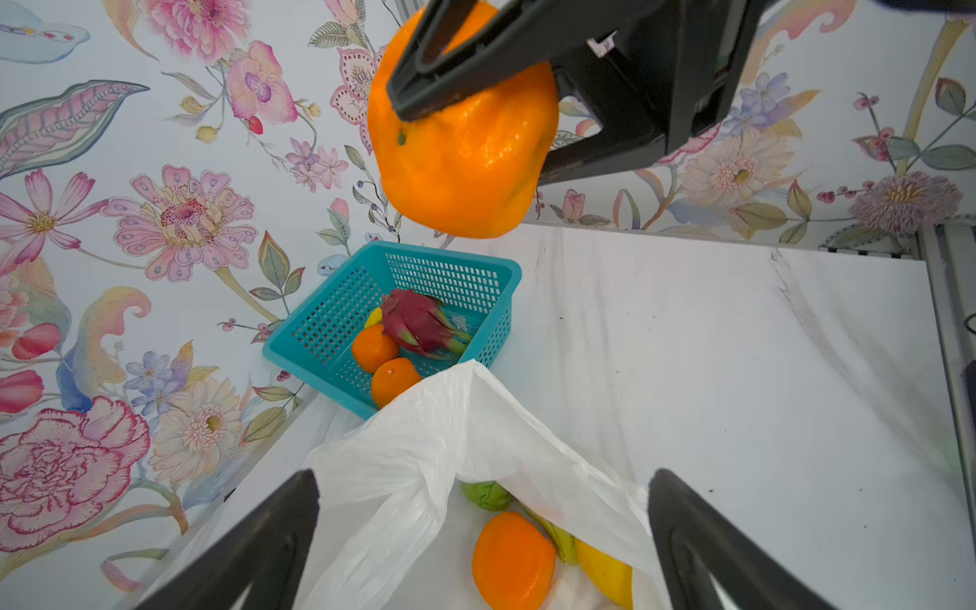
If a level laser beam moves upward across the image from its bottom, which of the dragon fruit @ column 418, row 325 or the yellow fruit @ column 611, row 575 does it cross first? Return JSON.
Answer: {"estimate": "the yellow fruit"}
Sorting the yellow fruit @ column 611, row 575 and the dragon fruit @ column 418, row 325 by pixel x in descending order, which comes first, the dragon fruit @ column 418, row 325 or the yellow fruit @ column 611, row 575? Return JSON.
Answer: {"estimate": "the yellow fruit"}
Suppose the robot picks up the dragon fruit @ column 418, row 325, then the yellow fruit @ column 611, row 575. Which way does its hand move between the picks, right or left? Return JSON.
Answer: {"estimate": "right"}
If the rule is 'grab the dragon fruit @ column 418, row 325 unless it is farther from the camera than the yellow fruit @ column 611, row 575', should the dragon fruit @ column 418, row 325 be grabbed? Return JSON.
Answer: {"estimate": "no"}
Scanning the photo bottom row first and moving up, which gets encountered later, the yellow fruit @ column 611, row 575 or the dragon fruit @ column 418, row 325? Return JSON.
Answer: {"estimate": "the dragon fruit"}
